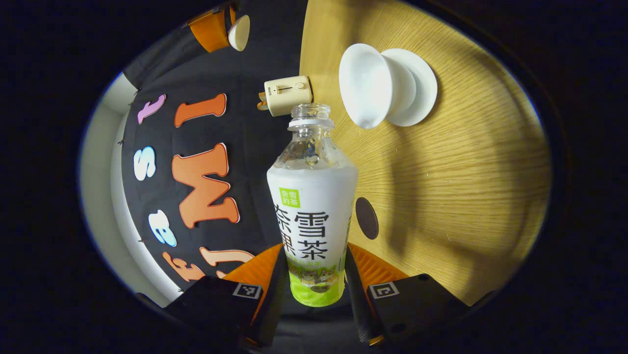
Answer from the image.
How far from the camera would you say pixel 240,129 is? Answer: 21.9 in.
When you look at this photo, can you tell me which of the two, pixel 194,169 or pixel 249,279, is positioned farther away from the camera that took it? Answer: Pixel 194,169.
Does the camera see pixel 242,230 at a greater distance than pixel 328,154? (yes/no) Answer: Yes.
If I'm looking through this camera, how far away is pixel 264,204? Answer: 21.9 in.
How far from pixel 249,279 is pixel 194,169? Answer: 24.2 in.
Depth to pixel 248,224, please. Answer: 20.8 in.
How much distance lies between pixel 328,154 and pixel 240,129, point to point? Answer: 23.7 in.
